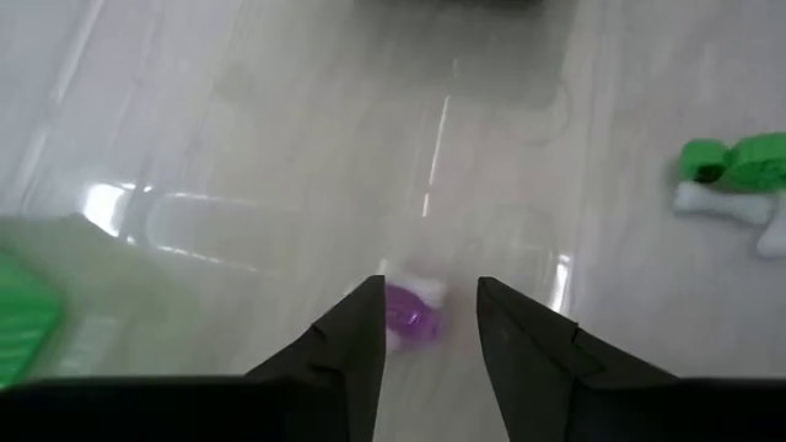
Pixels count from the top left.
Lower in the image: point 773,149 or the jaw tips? The jaw tips.
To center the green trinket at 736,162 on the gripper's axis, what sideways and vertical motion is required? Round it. 9 cm to the right and 3 cm up.
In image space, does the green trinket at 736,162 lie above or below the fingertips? Above.
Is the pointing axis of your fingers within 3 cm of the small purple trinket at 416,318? Yes.
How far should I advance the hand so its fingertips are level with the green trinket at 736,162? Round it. 2 cm.
